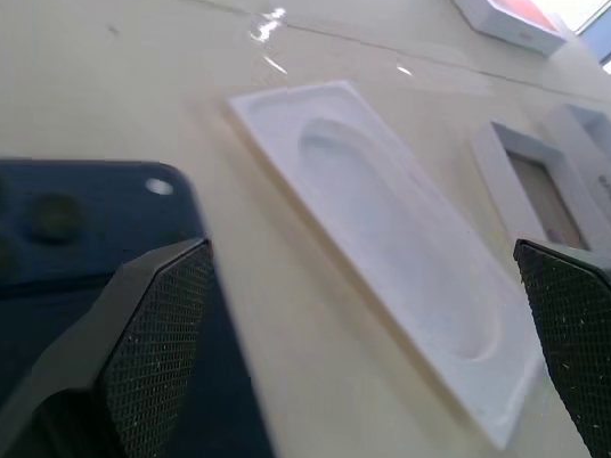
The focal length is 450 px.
Give me the depth of the spot at pixel x=341, y=294.
Roughly 18 centimetres from the viewpoint.
From where the camera stands, is the spot at pixel x=381, y=54 or the spot at pixel x=277, y=104 closer?
That would be the spot at pixel x=277, y=104.
From the spot at pixel x=497, y=72, how far is the spot at pixel x=381, y=54?
approx 17 centimetres
Could you estimate how much farther the spot at pixel x=581, y=70 is from the camera than the spot at pixel x=124, y=389?
Around 55 centimetres, I think.
How do the spot at pixel x=428, y=374 and the spot at pixel x=497, y=72 compare, which is closer to the camera?
The spot at pixel x=428, y=374 is the nearer one.
Give an estimate of the distance between the spot at pixel x=277, y=104 and the spot at pixel x=341, y=294.
Around 10 centimetres.
